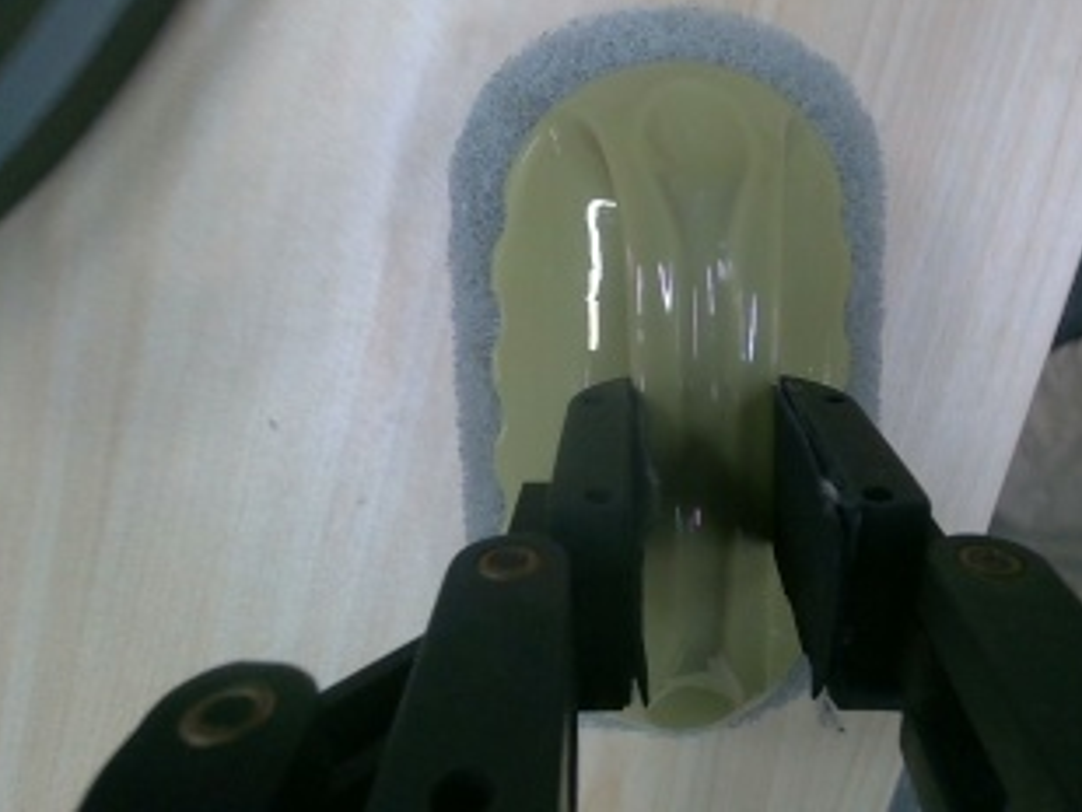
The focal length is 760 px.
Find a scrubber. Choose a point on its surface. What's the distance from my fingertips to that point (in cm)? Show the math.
Where the fingertips would meet: at (698, 442), depth ≈ 11.4 cm
Scrubber: at (667, 239), depth ≈ 9.9 cm
Forward = object depth - fingertip depth = 9.9 - 11.4 = -1.5 cm
Right of the fingertips ≈ -0.5 cm
Down from the fingertips ≈ -2.7 cm
Total distance = √(forward² + right² + down²) = √((-1.5)² + (-0.5)² + (-2.7)²) = 3.1 cm
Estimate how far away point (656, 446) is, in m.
0.102
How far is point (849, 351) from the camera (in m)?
0.129
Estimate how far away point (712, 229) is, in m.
0.101
